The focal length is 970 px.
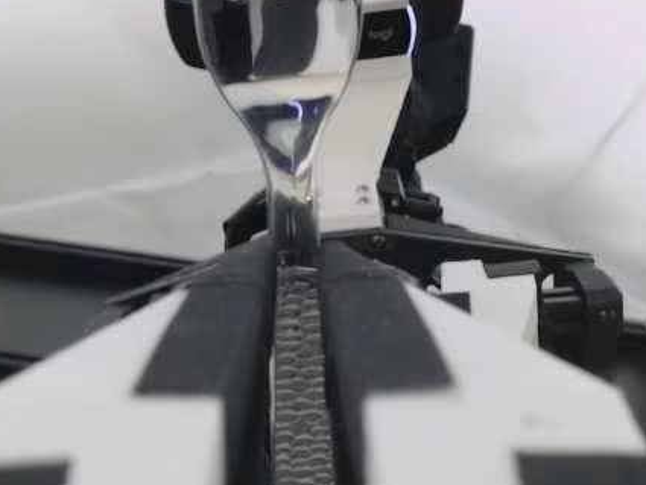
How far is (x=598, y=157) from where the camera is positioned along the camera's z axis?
907 mm

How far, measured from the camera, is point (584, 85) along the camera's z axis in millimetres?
881

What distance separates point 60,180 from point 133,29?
0.540 ft

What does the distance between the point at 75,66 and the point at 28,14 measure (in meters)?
0.064

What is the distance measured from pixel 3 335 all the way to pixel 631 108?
1.876 feet

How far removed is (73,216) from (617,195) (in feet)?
1.707

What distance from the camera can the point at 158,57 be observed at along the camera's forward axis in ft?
3.000

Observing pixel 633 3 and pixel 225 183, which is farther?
pixel 225 183

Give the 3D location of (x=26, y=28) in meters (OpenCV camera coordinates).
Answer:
(-0.264, -0.191, 0.857)

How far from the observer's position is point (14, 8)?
844 mm

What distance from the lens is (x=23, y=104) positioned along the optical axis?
0.890m

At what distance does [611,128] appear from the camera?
35.09 inches

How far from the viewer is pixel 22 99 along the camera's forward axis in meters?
0.887

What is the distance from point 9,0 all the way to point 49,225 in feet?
0.707

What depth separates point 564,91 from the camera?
88.8 cm

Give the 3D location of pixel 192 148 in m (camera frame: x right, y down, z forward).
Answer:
(-0.132, -0.095, 0.976)

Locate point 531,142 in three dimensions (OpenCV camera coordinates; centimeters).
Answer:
(19.7, -9.5, 91.9)

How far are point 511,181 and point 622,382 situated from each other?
0.245 meters

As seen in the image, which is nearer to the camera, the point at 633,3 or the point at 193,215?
the point at 633,3

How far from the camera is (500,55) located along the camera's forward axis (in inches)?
35.06

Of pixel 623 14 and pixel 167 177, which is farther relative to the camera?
pixel 167 177
